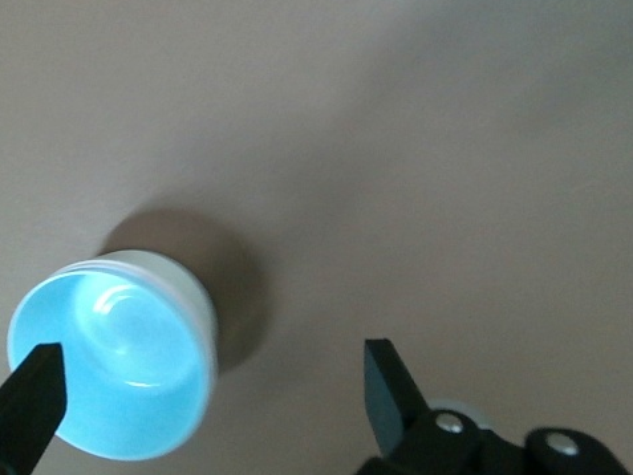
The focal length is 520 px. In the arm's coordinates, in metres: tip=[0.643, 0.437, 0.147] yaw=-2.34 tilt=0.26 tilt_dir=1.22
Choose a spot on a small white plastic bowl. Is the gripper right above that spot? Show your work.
Small white plastic bowl: at (132, 319)
Spot straight below the gripper: (286, 210)
Error right in the image ~ -0.088 m
Error up in the image ~ -0.064 m
Image right, in the arm's axes = (cos(yaw), sin(yaw)) = (cos(-2.34), sin(-2.34)) = (-0.696, -0.718)
Image up, in the arm's axes = (-sin(yaw), cos(yaw)) = (0.718, -0.696)
Move = error right * image right + error up * image up = -0.088 * (-0.696, -0.718) + (-0.064) * (0.718, -0.696) = (0.015, 0.108) m
Goal = tip + move = (0.643, 0.437) + (0.015, 0.108) = (0.658, 0.545) m
Distance to move = sqrt(0.015**2 + 0.108**2) = 0.109 m
Lined up (within 0.02 m)? 0.109 >= 0.02, so no
